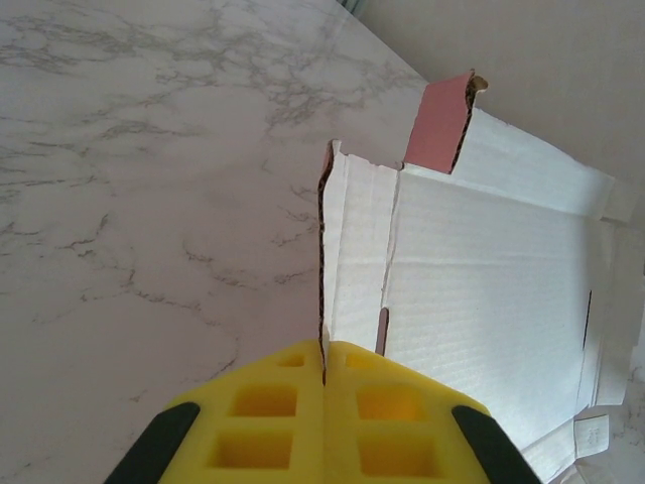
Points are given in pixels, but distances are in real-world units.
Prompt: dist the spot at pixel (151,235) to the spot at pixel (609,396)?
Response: Just about 29.6 centimetres.

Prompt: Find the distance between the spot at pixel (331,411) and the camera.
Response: It's about 6.2 centimetres away.

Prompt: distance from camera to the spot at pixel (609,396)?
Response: 24.9 centimetres or so.

